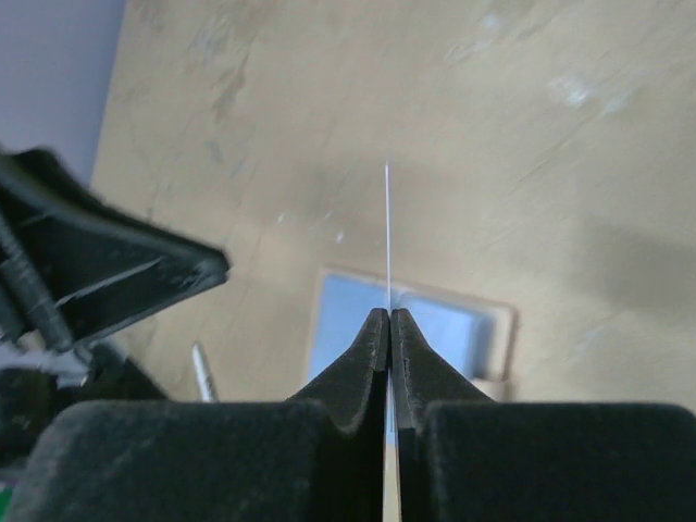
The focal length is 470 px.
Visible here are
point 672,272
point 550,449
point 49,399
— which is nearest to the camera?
point 550,449

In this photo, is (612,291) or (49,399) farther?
(49,399)

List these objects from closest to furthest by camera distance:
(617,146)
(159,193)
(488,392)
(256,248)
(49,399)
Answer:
(617,146) < (488,392) < (256,248) < (49,399) < (159,193)

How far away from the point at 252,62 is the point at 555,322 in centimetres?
35.3

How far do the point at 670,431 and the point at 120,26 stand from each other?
80.8 centimetres

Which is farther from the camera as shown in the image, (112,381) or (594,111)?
(112,381)

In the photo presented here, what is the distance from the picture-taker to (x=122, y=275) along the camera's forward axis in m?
0.246

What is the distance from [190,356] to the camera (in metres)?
0.484

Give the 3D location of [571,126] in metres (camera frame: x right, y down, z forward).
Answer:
(0.120, -0.072, 0.243)

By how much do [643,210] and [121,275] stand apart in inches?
10.22

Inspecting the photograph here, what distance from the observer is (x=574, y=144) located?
0.793ft

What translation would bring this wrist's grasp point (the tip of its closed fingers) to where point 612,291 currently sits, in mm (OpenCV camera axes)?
(120, -2, 76)

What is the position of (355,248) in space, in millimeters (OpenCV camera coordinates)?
(6, -9, 344)

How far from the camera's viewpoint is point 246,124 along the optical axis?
1.452ft

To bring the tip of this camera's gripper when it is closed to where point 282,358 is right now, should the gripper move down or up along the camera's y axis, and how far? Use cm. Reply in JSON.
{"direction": "down", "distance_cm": 6.2}

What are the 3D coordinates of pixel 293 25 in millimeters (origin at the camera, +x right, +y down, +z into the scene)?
(-45, -199, 407)

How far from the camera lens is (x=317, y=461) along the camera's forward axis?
0.116ft

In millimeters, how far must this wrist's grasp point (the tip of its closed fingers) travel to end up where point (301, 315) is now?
236

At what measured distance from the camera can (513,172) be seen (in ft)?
0.867

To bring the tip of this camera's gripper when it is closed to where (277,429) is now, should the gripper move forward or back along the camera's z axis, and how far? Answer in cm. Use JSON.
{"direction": "back", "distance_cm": 11.5}

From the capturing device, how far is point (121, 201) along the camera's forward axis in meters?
0.613

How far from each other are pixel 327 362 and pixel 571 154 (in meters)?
0.219

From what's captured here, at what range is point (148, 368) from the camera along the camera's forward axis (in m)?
0.544

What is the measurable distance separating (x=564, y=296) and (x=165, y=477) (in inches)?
9.61

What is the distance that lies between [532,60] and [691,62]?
3.17 inches

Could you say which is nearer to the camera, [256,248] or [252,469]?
[252,469]

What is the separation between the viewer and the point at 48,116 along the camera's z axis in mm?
669
